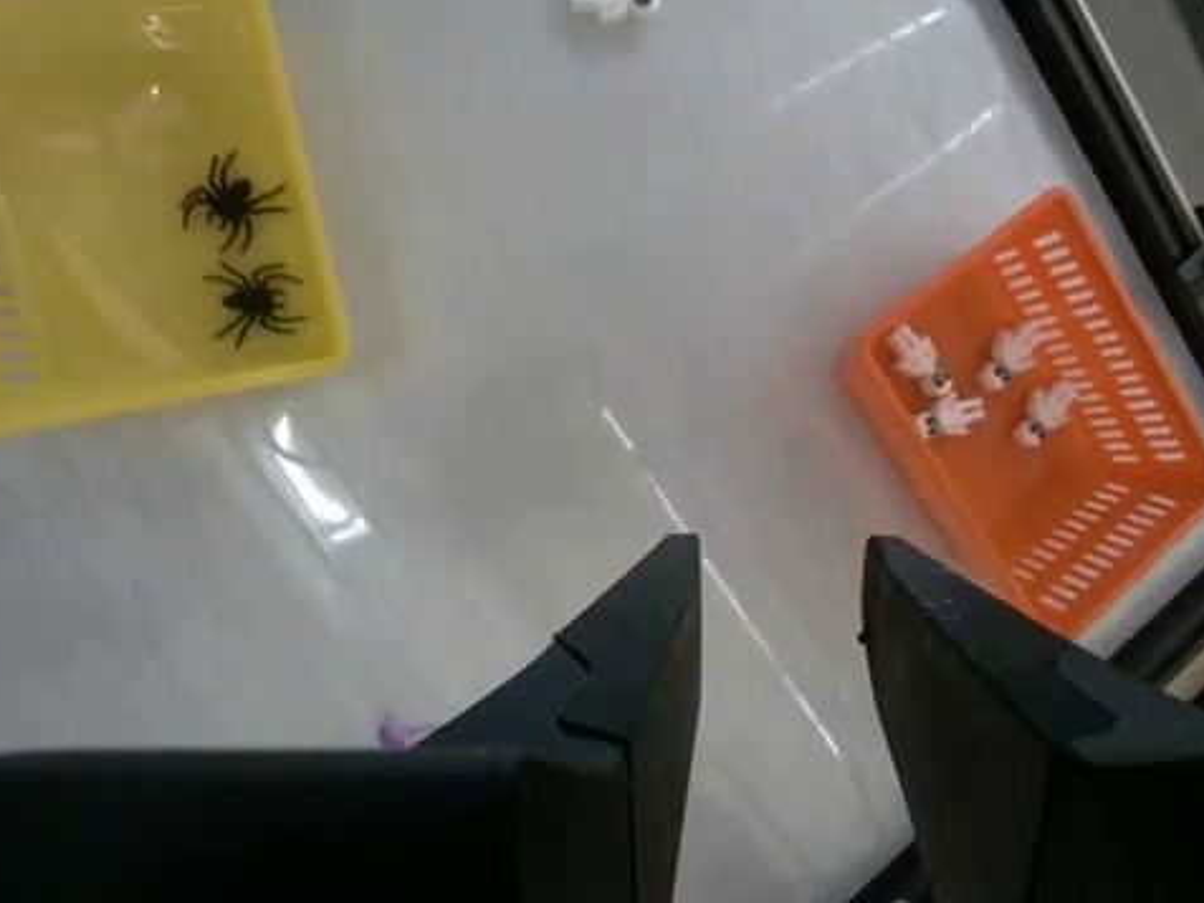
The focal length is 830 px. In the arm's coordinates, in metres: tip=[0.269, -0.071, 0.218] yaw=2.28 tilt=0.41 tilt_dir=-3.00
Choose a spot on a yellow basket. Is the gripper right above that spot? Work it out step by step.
Yellow basket: pixel (72, 347)
Going straight down, the gripper lands at: (621, 483)
Error right in the image ≈ -0.184 m
Error up in the image ≈ 0.048 m
Image right, in the arm's axes = (cos(yaw), sin(yaw)) = (cos(2.28), sin(2.28)) = (-0.651, 0.759)
Image up, in the arm's axes = (-sin(yaw), cos(yaw)) = (-0.759, -0.651)
Move = error right × image right + error up × image up = -0.184 × (-0.651, 0.759) + 0.048 × (-0.759, -0.651) = (0.083, -0.171) m
Goal = tip + move = (0.269, -0.071) + (0.083, -0.171) = (0.352, -0.242) m
Distance to move = √(0.083² + (-0.171)²) = 0.190 m
Lined up (within 0.02 m)? 0.190 ≥ 0.02, so no
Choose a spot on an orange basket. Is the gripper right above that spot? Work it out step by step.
Orange basket: pixel (1109, 474)
Going straight down, the gripper lands at: (621, 483)
Error right in the image ≈ 0.230 m
Error up in the image ≈ 0.001 m
Image right, in the arm's axes = (cos(yaw), sin(yaw)) = (cos(2.28), sin(2.28)) = (-0.651, 0.759)
Image up, in the arm's axes = (-sin(yaw), cos(yaw)) = (-0.759, -0.651)
Move = error right × image right + error up × image up = 0.230 × (-0.651, 0.759) + 0.001 × (-0.759, -0.651) = (-0.150, 0.174) m
Goal = tip + move = (0.269, -0.071) + (-0.150, 0.174) = (0.119, 0.103) m
Distance to move = √((-0.150)² + 0.174²) = 0.230 m
Lined up (within 0.02 m)? 0.230 ≥ 0.02, so no
